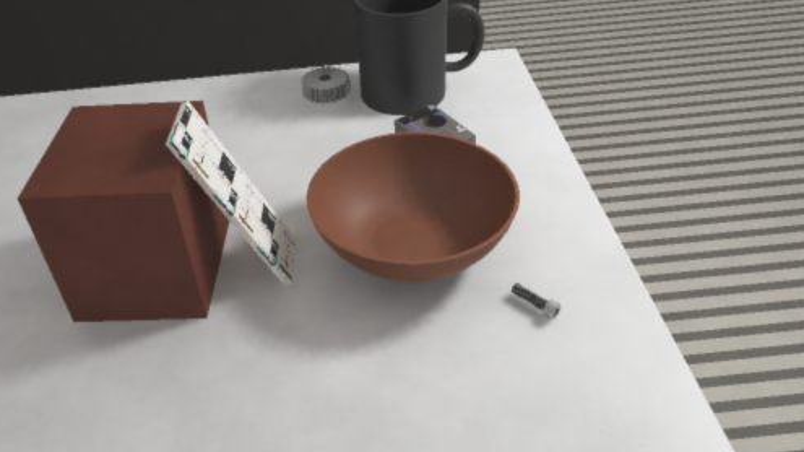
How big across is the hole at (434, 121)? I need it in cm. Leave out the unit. 2.1
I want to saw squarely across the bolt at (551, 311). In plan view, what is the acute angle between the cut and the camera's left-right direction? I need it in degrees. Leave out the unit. 46
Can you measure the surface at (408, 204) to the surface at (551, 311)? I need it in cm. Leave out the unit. 15.0
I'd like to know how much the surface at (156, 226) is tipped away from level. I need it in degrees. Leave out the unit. 90
